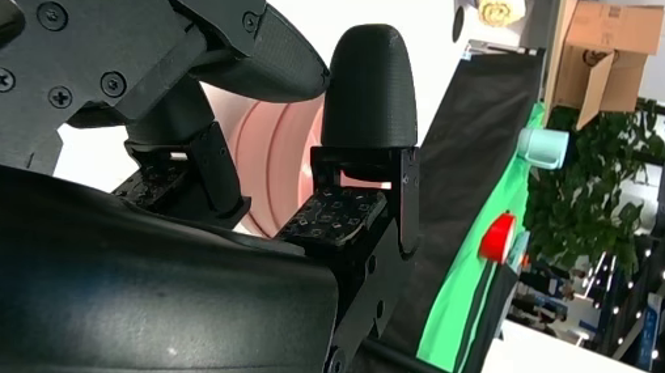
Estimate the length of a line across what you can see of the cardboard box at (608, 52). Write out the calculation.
Actual size ~ 44.8 cm
Endpoints: (592, 118), (620, 5)
Apparent size = sqrt((620 - 592)**2 + (118 - 5)**2) = 116 px
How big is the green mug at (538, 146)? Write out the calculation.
Actual size ~ 9.5 cm
Endpoints: (519, 143), (566, 152)
Apparent size = sqrt((566 - 519)**2 + (152 - 143)**2) = 48 px
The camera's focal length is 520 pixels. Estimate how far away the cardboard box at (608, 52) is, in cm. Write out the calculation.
Depth = focal length * actual size / apparent size = 520 * 44.8 / 116 = 200.8 cm
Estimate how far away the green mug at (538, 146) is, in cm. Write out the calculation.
Depth = focal length * actual size / apparent size = 520 * 9.5 / 48 = 102.9 cm
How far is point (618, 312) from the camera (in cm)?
548.2
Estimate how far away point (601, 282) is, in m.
5.267
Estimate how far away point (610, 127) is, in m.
3.715
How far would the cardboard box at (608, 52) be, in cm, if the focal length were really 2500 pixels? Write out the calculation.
Depth = focal length * actual size / apparent size = 2500 * 44.8 / 116 = 965.5 cm
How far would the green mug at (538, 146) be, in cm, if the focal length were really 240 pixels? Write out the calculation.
Depth = focal length * actual size / apparent size = 240 * 9.5 / 48 = 47.5 cm
